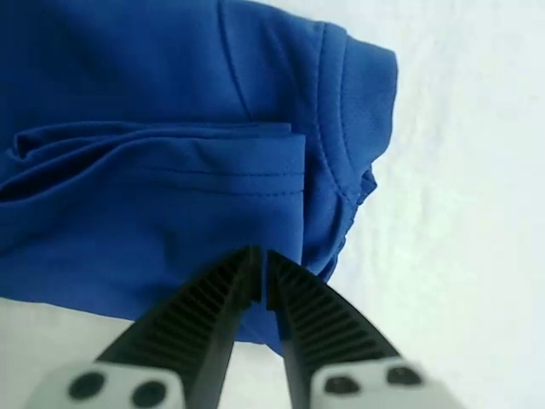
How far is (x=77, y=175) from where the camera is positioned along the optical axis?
0.423ft

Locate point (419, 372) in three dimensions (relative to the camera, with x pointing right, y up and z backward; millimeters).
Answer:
(27, -33, -76)

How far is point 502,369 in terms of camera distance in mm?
173

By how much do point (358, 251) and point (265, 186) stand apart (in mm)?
58

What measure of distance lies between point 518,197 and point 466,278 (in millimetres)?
41

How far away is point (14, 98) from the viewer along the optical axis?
0.131m

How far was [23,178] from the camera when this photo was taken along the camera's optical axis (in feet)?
0.422

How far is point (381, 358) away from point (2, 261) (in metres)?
0.132

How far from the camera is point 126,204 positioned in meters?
0.133

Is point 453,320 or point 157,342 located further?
point 453,320

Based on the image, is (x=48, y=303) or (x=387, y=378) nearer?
(x=387, y=378)

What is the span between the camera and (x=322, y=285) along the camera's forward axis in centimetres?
11.1

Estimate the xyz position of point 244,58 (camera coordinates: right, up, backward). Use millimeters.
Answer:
(-12, 47, -124)

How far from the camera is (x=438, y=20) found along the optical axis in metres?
0.152

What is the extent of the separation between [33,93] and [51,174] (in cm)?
2.9

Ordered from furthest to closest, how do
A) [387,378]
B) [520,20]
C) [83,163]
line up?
[520,20] → [83,163] → [387,378]

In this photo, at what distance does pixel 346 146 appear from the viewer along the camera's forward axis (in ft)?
0.416

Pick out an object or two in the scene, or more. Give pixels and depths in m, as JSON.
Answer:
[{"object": "shirt", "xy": [152, 187], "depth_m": 0.131}]
